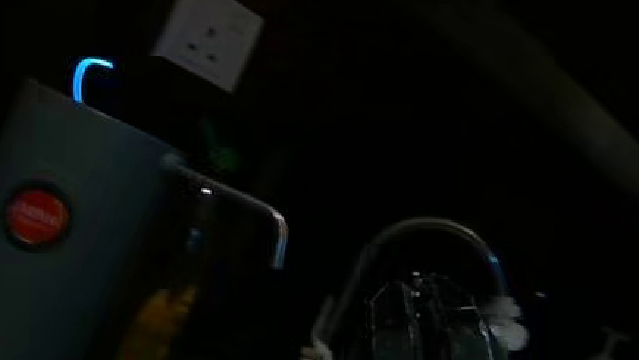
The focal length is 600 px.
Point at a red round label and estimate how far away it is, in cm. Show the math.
Pixel: (35, 213)
Endpoints: (37, 188), (37, 244)
Span in the image = 244 - 188 = 56 px
Actual span ≈ 3.8 cm
Distance = focal length · actual span / span in the image = 600 · 3.8 / 56 = 40.7 cm
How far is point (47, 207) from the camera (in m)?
0.408
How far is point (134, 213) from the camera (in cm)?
43.8
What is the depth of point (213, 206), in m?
0.530
